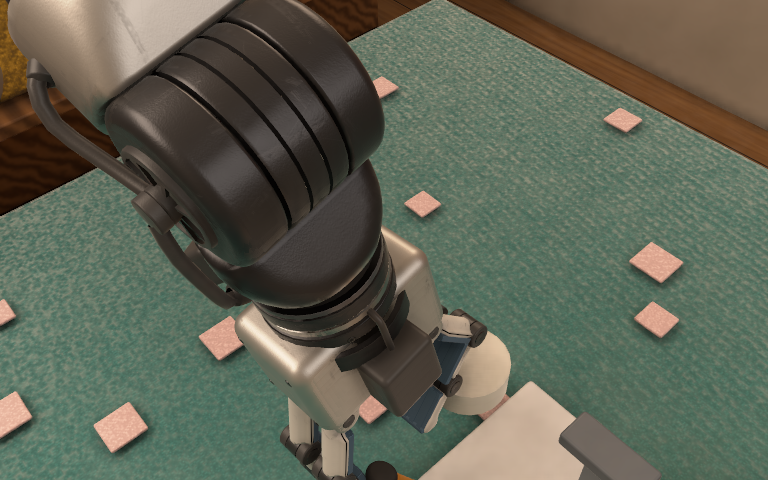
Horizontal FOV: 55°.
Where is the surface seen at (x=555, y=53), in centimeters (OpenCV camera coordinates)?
(51.5, -56.0, 219.7)

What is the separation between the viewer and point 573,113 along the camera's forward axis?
75.9cm

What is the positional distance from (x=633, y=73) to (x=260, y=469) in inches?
75.37

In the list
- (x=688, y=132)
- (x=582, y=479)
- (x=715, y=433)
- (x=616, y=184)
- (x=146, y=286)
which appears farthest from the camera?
(x=688, y=132)

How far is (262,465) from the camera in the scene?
0.507m

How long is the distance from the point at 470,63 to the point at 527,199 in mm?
222

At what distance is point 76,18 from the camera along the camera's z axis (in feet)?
0.734

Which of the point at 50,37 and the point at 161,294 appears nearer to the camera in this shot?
the point at 50,37

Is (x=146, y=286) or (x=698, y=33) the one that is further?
(x=698, y=33)

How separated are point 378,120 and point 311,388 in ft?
0.417

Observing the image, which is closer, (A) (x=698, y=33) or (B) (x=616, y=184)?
(B) (x=616, y=184)

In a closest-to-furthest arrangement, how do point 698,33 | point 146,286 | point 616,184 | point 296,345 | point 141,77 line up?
1. point 141,77
2. point 296,345
3. point 146,286
4. point 616,184
5. point 698,33

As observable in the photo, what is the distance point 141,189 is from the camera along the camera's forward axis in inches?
9.56

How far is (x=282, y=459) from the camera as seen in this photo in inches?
20.05

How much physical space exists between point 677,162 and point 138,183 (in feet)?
1.935

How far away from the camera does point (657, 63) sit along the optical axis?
208.4 cm

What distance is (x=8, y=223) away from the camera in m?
0.672

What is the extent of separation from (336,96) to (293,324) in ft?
0.350

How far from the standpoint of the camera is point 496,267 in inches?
24.47

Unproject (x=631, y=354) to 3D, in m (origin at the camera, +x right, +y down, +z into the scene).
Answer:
(0.189, 0.088, 0.560)

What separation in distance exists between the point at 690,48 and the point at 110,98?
202.8cm

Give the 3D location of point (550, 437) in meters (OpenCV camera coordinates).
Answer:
(0.113, 0.134, 0.496)

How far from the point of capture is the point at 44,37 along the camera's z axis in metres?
0.231
